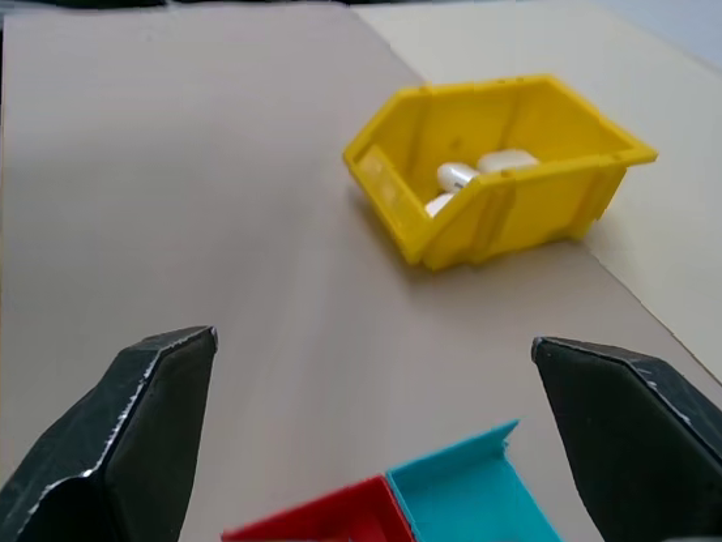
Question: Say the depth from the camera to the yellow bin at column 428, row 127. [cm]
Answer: 36.9 cm

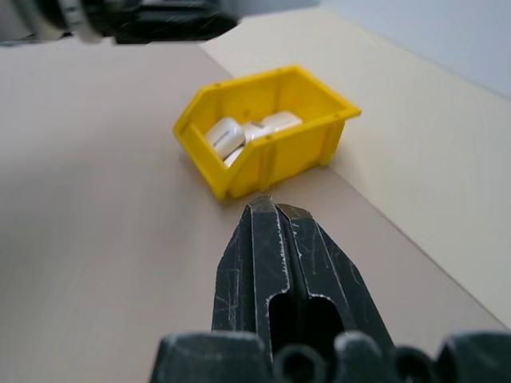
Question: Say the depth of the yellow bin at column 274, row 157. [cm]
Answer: 30.9 cm

